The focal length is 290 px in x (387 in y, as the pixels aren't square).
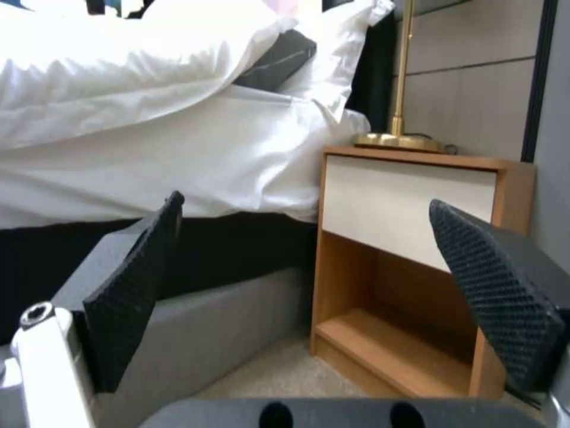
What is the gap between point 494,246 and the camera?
3.35 inches

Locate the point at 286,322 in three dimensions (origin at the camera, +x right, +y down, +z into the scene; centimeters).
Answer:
(0.3, 22.6, 80.1)

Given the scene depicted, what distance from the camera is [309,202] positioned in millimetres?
705

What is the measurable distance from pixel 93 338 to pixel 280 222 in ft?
2.081

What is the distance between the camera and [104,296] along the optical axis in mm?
77

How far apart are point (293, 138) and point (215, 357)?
41.1cm

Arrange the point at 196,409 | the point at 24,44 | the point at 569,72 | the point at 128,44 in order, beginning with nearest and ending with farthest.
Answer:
the point at 196,409 < the point at 24,44 < the point at 128,44 < the point at 569,72

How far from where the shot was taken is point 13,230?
1.320 feet

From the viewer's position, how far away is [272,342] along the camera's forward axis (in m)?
0.774

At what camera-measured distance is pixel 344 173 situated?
0.654 meters

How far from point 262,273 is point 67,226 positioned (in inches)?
15.53

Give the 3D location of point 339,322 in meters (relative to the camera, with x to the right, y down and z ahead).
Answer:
(0.146, 0.220, 0.779)

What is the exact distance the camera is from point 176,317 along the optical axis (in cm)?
55.1

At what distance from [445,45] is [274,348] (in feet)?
2.479

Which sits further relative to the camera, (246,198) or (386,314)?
(386,314)

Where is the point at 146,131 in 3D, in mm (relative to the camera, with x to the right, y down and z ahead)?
(-227, -101, 467)

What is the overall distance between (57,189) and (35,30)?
158mm

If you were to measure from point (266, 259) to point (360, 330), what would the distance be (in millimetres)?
287

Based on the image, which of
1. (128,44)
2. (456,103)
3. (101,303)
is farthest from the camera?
(456,103)

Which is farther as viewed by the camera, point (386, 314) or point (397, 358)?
point (386, 314)

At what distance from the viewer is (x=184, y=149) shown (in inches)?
20.41

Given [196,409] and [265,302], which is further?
[265,302]

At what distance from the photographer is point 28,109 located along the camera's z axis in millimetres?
360
